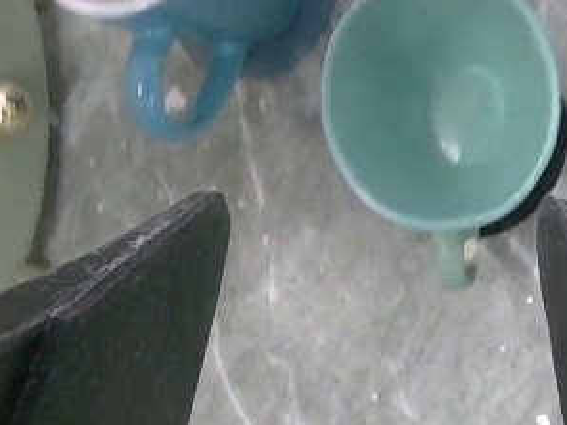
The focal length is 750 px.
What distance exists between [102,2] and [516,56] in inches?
6.05

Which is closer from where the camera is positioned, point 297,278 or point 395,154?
point 395,154

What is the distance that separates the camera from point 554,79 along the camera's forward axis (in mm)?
239

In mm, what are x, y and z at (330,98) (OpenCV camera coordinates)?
(17, -42, 275)

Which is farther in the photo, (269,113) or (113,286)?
(269,113)

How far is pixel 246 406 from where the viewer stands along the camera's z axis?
352 mm

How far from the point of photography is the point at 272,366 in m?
0.348

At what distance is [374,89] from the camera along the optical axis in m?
0.294

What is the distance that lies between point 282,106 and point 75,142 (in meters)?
0.111

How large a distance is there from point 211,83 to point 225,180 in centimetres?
5.8

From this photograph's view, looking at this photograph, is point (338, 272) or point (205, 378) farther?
point (205, 378)

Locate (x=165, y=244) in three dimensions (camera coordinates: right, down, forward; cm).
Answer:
(-1.7, 0.4, 11.7)

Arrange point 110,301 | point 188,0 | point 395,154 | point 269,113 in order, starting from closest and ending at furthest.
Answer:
point 110,301
point 188,0
point 395,154
point 269,113

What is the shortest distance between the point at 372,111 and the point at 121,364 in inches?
7.99

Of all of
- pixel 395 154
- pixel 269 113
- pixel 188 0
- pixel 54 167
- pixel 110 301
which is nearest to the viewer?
pixel 110 301

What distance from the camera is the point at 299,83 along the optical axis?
1.136 feet

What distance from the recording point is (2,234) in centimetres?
34.7

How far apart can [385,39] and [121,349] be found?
209mm

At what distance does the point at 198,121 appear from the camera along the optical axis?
0.981 feet

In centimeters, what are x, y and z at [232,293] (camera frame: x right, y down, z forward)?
(-2.2, 3.6, 35.6)

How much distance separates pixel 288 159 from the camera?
347 mm

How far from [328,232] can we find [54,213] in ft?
0.471

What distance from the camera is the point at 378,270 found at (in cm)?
33.0
